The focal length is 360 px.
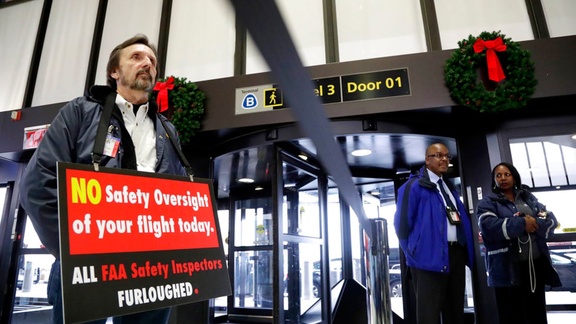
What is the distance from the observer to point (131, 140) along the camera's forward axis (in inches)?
39.6

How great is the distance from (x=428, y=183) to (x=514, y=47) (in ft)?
4.74

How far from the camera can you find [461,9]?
3.52m

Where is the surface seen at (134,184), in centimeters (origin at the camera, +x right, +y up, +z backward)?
(-33, -5, -79)

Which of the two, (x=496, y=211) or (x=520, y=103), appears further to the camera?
(x=520, y=103)

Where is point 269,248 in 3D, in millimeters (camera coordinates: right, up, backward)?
(-252, -1199, -5023)

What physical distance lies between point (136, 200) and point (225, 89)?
9.33ft

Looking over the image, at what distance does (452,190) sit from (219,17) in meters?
3.23

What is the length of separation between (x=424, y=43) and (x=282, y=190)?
1978mm

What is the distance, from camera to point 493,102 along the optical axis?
280 cm

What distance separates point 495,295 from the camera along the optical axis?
250cm

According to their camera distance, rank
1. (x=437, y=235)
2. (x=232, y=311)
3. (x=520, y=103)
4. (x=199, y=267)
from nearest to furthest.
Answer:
1. (x=199, y=267)
2. (x=437, y=235)
3. (x=520, y=103)
4. (x=232, y=311)

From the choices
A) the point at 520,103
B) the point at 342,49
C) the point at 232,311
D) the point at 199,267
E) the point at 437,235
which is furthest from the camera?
the point at 232,311

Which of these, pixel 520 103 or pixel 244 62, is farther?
pixel 244 62

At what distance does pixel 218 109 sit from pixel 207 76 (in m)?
0.77

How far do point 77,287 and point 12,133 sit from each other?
4536 millimetres

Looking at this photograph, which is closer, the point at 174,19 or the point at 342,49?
the point at 342,49

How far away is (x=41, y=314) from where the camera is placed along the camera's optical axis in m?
4.26

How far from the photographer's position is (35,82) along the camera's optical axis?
4.71 meters

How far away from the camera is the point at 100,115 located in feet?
3.18

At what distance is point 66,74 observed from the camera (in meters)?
4.60

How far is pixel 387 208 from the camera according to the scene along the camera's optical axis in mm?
5535

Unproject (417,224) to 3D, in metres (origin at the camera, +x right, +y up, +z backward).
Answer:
(0.83, -0.40, -2.33)
